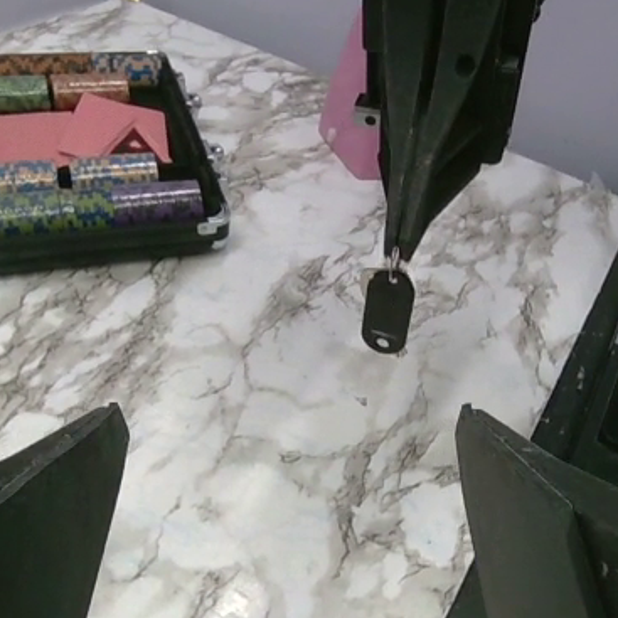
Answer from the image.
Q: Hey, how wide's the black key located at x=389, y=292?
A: approximately 2.0 centimetres
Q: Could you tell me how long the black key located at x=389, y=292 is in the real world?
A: approximately 3.8 centimetres
